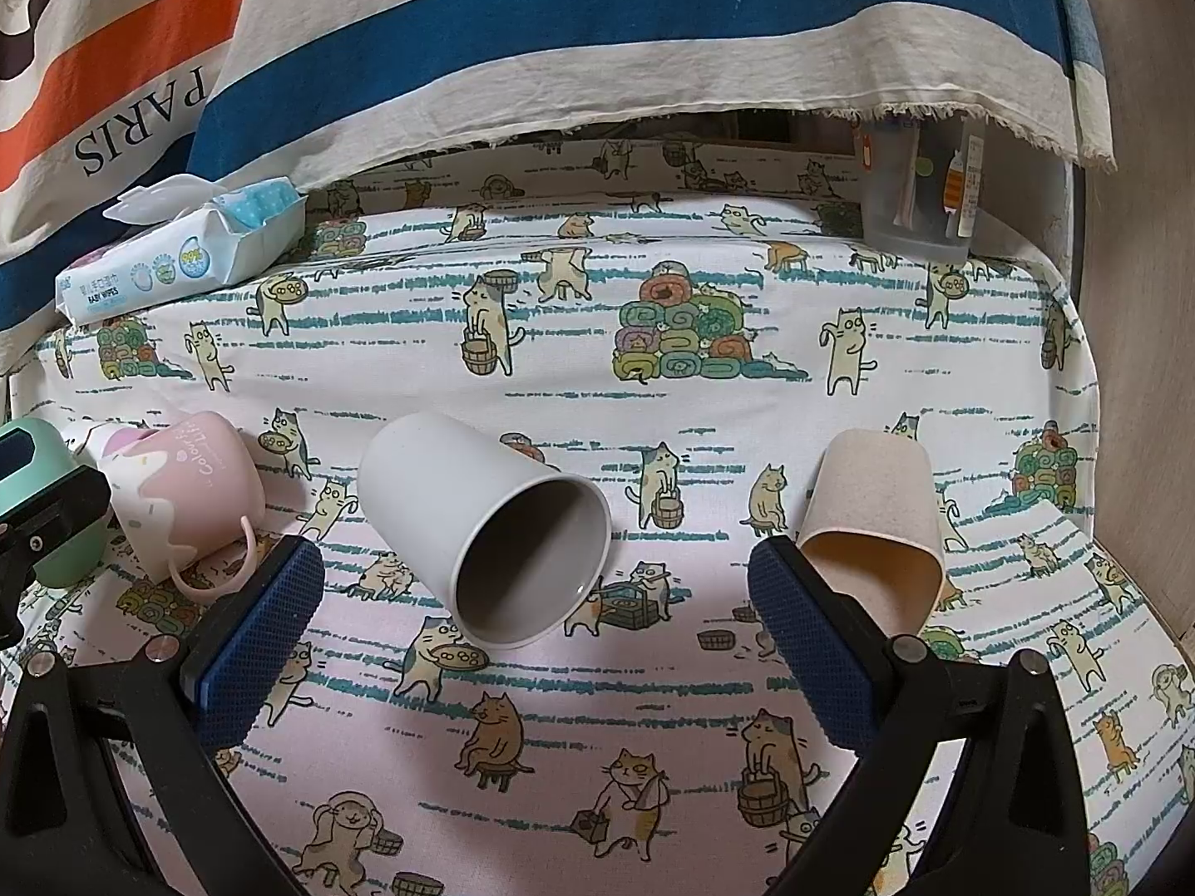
Operator: To widen the gap between the pink cup near (185, 488) and the beige cup near (854, 514) by moving only the beige cup near (854, 514), should it be shoved left or right in the image?
Robot: right
Operator: Suppose an object were set at the exact midpoint of the beige cup near (854, 514) and the pink cup near (185, 488). Would it show up right of the beige cup near (854, 514) in the image?
Robot: no
